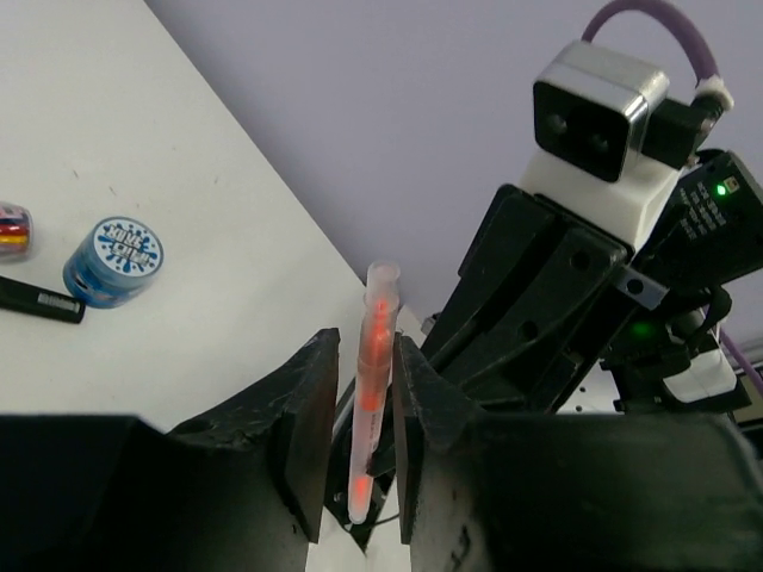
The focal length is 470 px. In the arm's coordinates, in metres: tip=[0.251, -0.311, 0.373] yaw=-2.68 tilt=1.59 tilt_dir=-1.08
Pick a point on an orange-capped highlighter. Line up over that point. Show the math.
Orange-capped highlighter: at (366, 420)
Where the gripper would land: (15, 535)
Gap right in the picture ~ 0.024 m
Gap up in the picture ~ -0.010 m, after correcting for the viewing angle (in raw pixels, the point is above the landing spot)
Picture right, in the arm's axes = (cos(yaw), sin(yaw)) = (cos(-2.68), sin(-2.68)) = (-0.895, -0.445)
Picture up, in the arm's axes = (-sin(yaw), cos(yaw)) = (0.445, -0.895)
Move = gap right * picture right + gap up * picture up = 0.024 * (-0.895, -0.445) + (-0.010) * (0.445, -0.895) = (-0.026, -0.002) m
Goal = tip + move = (0.251, -0.311) + (-0.026, -0.002) = (0.225, -0.313) m
Distance to move = sqrt((-0.026)**2 + (-0.002)**2) = 0.026 m
Already lined up (within 0.02 m)? 0.026 >= 0.02, so no
